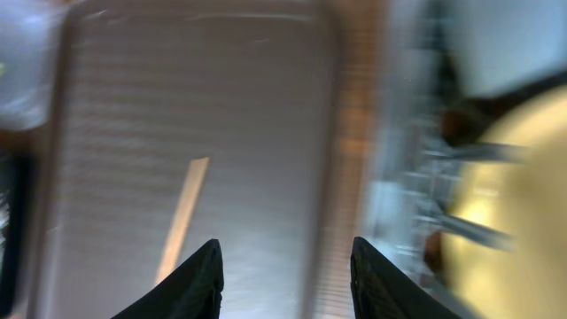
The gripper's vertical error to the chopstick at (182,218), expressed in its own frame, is 10.1cm down.
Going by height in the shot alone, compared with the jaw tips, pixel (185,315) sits lower.
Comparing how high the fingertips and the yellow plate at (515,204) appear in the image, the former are lower.
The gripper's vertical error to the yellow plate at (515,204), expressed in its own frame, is 4.2cm down.
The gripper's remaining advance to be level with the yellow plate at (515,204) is 9.9cm.
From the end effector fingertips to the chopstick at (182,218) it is 21.5cm.
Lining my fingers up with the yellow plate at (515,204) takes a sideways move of 16.6cm to the right.
